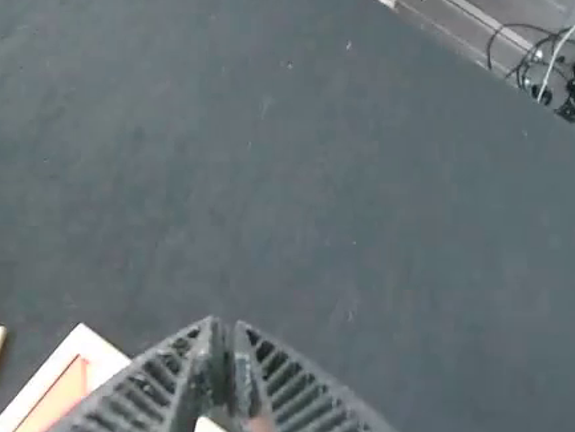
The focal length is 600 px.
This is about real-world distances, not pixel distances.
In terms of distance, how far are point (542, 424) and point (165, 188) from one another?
0.836 ft

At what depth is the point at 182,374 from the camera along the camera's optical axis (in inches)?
4.22

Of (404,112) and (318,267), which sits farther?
(404,112)

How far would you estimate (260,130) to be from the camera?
37.0 centimetres

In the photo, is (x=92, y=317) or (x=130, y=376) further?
(x=92, y=317)

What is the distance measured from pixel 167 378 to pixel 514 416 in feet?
0.968

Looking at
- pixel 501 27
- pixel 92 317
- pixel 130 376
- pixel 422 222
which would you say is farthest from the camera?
pixel 501 27

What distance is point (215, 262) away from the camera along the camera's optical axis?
0.339 meters

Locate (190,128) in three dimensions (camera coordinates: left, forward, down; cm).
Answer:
(5.8, 36.3, -5.3)

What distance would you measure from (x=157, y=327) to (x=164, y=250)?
43 millimetres

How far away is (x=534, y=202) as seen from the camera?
1.278 ft

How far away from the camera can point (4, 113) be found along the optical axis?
34.7 centimetres

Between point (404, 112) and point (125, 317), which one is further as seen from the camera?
point (404, 112)

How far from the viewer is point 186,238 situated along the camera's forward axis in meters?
0.341

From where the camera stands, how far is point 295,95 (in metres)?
0.382

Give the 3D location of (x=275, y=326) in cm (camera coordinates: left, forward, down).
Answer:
(0.7, 33.4, 6.2)

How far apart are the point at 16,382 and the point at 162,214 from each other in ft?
0.382

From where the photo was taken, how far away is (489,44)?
1.303 m

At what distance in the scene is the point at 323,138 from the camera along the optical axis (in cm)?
37.5

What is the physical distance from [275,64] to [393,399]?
0.215 meters

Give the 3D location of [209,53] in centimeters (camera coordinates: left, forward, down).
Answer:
(4.9, 38.1, -10.2)

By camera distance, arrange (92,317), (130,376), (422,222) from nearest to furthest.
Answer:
(130,376) < (92,317) < (422,222)

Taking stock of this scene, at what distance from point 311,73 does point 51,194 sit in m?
0.176
